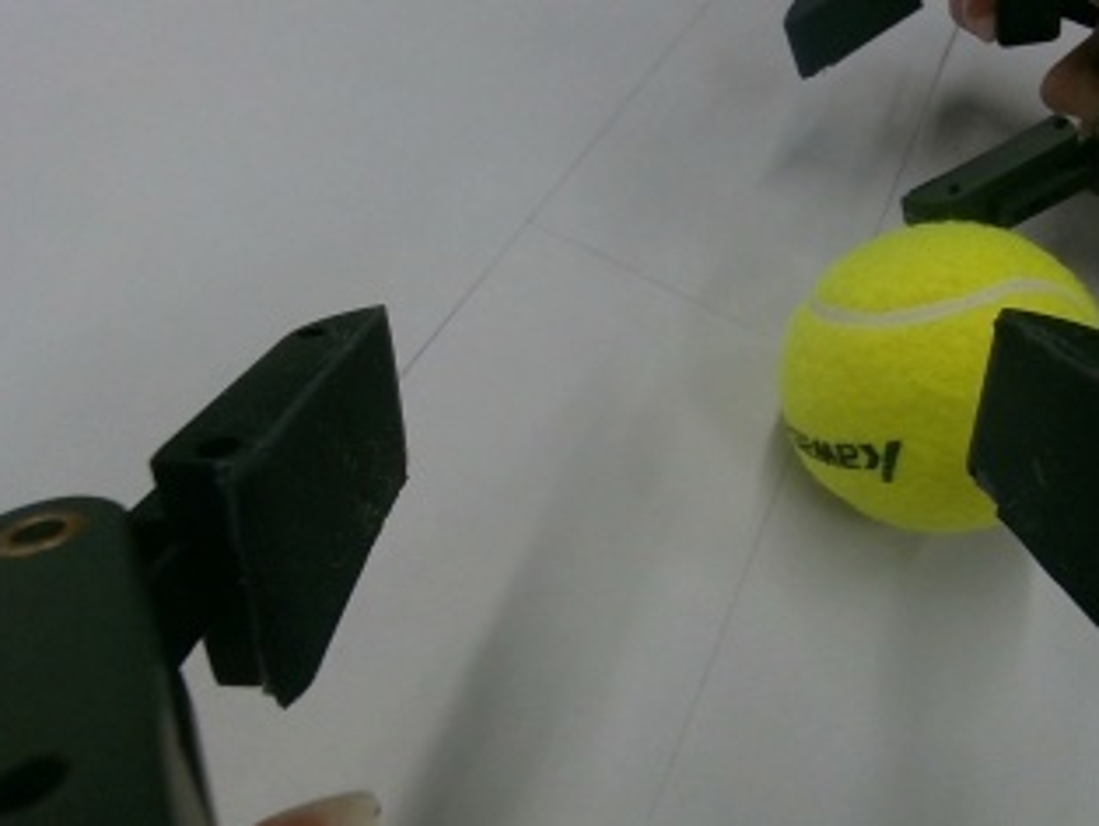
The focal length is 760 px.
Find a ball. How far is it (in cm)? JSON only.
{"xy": [929, 372], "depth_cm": 13.6}
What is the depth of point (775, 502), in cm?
18.3
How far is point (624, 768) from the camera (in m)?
0.144
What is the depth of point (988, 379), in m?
0.102
